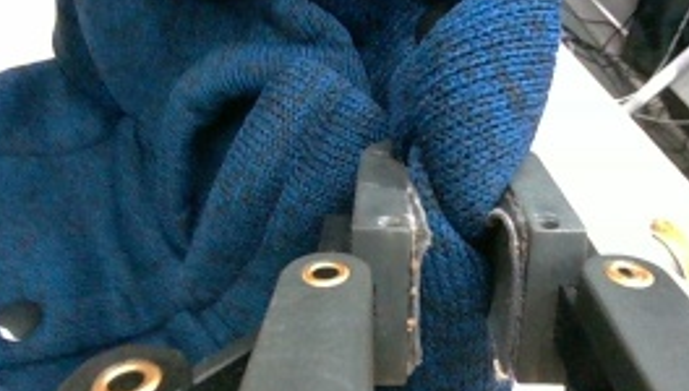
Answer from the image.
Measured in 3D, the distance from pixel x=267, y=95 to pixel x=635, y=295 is sixty-nine millimetres.
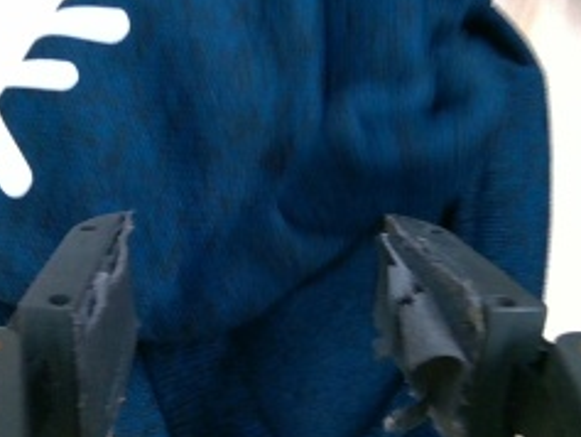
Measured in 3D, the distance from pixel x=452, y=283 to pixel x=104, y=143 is one hundred seventeen millimetres.
